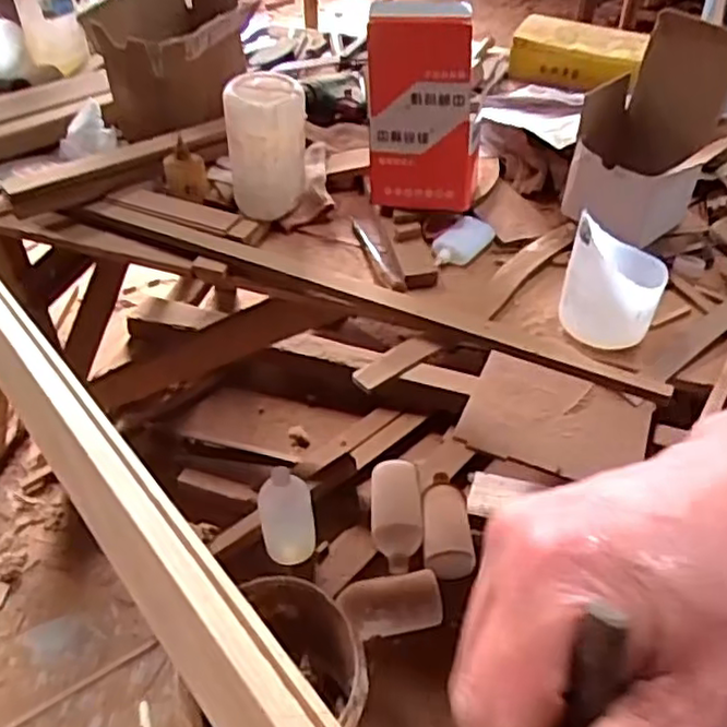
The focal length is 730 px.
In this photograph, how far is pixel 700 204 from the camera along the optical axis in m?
0.95

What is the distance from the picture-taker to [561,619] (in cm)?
17.1

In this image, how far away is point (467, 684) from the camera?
185 millimetres

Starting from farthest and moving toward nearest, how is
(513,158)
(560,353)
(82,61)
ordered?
1. (82,61)
2. (513,158)
3. (560,353)

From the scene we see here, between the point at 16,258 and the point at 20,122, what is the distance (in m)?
0.20

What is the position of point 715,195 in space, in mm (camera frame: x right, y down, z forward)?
(452, -215, 939)

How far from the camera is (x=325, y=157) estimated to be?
0.96 m

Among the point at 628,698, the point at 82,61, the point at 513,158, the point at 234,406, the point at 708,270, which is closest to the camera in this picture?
the point at 628,698

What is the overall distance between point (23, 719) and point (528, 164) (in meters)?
1.13

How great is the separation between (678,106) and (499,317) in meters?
0.35

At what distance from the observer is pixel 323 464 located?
151.4cm

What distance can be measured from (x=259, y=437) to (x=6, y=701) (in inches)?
24.95

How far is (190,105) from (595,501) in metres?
0.93

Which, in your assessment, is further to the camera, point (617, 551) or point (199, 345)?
point (199, 345)

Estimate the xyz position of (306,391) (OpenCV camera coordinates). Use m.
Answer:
(-0.124, 0.060, 1.581)

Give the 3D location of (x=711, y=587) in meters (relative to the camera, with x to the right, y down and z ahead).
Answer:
(0.082, 0.053, 0.172)

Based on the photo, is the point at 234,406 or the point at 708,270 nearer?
the point at 708,270

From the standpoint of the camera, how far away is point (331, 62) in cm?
119.0

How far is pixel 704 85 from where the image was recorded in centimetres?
82.5

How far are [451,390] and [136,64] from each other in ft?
2.59

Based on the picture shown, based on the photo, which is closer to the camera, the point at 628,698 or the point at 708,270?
the point at 628,698

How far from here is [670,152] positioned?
0.92 metres

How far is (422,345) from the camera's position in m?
0.75
